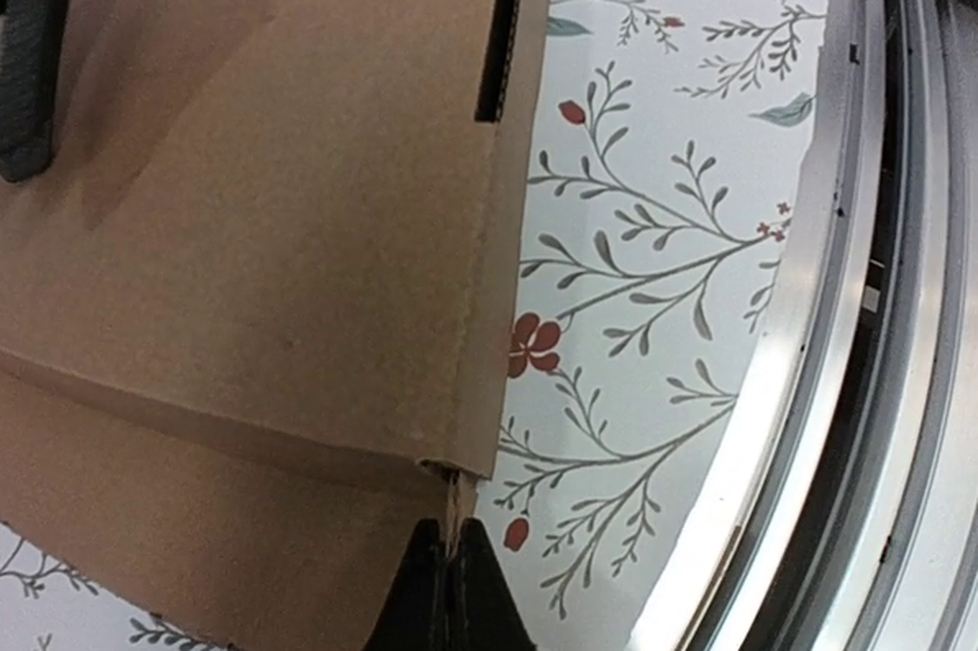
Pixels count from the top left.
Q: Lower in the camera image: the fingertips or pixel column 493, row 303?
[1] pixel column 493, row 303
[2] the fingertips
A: 2
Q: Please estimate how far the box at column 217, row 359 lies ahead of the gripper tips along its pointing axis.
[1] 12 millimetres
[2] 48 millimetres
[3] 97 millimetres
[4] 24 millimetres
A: 1
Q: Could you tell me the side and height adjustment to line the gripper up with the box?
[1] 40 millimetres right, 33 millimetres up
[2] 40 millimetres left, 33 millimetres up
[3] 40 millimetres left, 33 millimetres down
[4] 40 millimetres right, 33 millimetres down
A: 2
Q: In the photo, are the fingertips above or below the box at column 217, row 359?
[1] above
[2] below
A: 2
